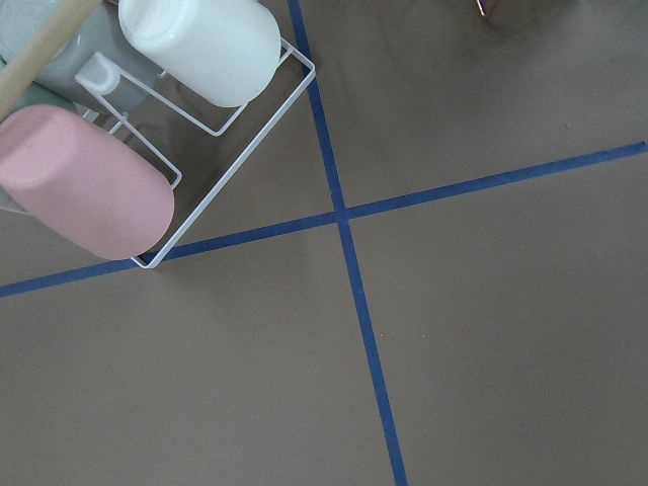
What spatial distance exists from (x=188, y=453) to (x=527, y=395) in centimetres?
29.1

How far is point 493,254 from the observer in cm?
40.3

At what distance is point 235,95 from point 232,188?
10.8 centimetres

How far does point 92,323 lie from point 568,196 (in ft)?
1.40

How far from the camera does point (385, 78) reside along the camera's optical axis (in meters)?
0.42

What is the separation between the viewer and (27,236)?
422mm

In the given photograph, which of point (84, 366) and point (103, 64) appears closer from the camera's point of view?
point (103, 64)

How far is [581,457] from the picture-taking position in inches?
15.31

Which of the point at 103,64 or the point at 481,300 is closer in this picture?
the point at 103,64

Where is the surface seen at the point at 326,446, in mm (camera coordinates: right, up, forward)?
(2, -170, 399)

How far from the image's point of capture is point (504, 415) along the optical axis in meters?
0.39

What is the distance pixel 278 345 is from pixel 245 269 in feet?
0.24

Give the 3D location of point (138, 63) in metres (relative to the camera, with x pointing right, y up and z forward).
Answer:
(-0.121, 0.118, 0.305)

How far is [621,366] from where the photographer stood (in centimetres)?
39.2

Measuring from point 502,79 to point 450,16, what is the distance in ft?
0.24

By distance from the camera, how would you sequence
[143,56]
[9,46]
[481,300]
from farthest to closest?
[481,300], [143,56], [9,46]

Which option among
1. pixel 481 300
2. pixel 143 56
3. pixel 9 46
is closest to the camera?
pixel 9 46

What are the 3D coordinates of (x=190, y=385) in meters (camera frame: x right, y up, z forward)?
(-0.115, -0.121, 0.407)

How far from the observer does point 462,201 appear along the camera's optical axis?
1.335ft

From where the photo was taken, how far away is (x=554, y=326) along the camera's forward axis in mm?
397

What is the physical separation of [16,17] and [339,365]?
0.33m

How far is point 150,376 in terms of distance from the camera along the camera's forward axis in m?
0.41
